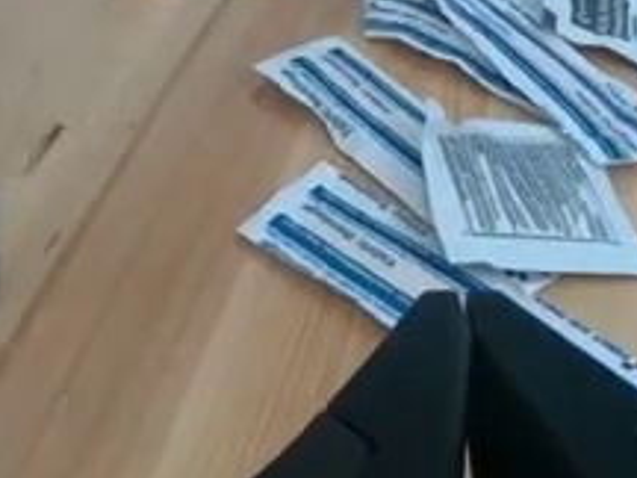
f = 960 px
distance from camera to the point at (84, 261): 0.194 m.
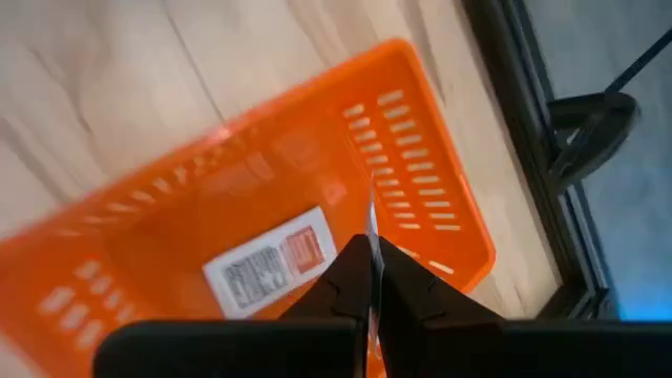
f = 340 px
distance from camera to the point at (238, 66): 0.169 m.
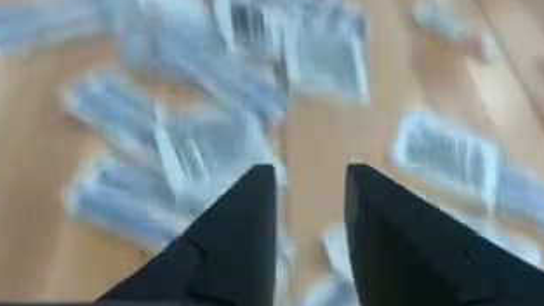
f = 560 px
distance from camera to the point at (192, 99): 0.278 m.
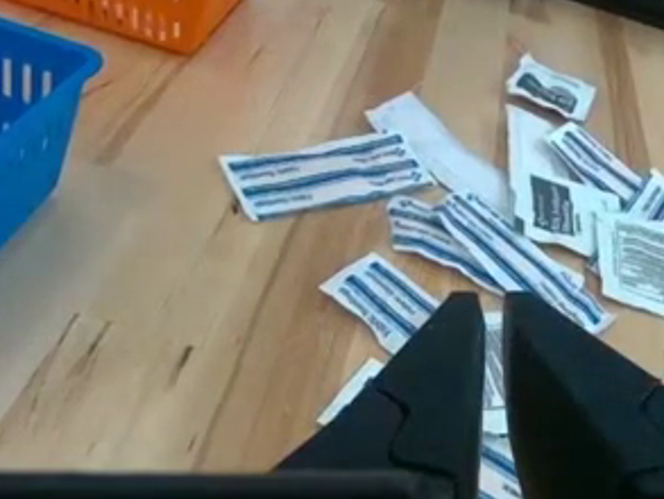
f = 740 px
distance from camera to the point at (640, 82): 0.452 m.
